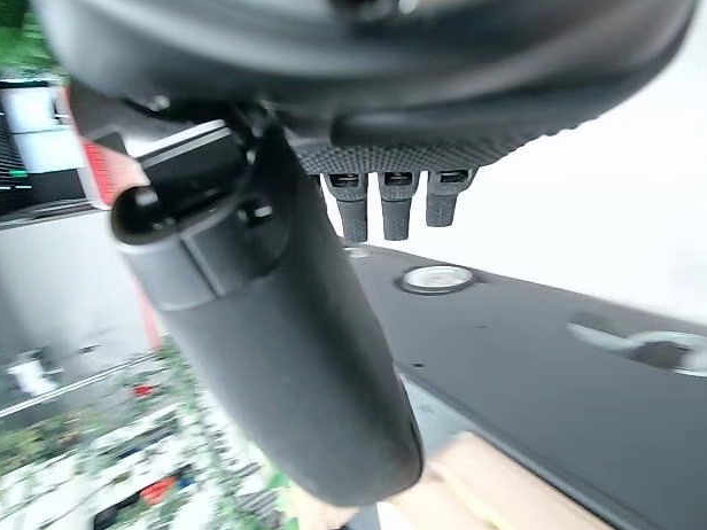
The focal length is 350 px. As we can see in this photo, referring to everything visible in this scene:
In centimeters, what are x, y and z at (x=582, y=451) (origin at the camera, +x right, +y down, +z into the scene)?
(23.6, 19.2, 35.3)

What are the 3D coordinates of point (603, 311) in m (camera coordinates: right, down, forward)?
(0.407, 0.075, 0.567)

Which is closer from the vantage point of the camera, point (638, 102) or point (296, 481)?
point (296, 481)

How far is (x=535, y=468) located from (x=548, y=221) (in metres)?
0.417

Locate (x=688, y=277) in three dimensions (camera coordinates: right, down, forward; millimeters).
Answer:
(465, 17, 480)

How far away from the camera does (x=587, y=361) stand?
0.470 m

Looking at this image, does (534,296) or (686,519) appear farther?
(534,296)

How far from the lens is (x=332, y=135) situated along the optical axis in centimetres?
6.3

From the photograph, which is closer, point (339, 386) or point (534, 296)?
point (339, 386)

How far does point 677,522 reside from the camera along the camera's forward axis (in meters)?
0.278

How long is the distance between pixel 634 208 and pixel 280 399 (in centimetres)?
62.5

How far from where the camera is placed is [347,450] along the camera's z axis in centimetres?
7.1

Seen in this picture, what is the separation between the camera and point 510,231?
67.6cm

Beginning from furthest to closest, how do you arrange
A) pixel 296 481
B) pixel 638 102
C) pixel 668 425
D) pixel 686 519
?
pixel 638 102 > pixel 668 425 > pixel 686 519 > pixel 296 481

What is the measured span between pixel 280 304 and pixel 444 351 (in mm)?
527

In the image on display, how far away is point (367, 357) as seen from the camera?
0.229 ft

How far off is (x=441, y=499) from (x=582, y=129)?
21.52 inches

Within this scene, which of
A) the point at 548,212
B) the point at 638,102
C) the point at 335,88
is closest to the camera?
the point at 335,88

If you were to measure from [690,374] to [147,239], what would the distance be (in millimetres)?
590

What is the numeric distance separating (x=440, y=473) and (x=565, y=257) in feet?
1.420

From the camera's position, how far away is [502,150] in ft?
0.240

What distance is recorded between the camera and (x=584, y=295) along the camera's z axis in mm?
600

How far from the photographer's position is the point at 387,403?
0.075 metres
